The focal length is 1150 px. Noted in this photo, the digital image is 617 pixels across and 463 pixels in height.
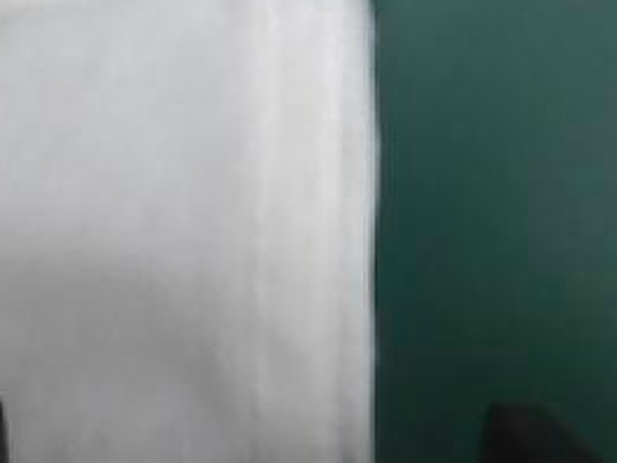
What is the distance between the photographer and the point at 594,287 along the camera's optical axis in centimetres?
14.3

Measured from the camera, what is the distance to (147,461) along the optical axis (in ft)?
0.452

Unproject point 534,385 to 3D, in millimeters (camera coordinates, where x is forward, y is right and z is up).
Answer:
(145, 28, -19)

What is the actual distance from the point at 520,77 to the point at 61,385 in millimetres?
67

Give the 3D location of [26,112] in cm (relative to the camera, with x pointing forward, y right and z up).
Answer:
(13.6, -3.4, 1.4)

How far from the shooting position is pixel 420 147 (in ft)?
0.471

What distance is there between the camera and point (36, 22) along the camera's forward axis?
0.138 metres

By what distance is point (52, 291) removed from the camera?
136 mm

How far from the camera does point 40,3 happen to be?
0.139 m

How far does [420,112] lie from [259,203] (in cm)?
2.5

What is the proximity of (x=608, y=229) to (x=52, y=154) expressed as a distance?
0.222 ft

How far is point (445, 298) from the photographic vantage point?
0.145m

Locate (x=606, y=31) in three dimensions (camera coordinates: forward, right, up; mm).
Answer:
(141, 36, 24)

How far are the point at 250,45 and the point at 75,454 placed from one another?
0.176 ft

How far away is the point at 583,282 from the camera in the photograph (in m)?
0.143

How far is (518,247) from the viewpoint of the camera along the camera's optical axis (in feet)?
0.472

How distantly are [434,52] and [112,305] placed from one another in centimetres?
5.0
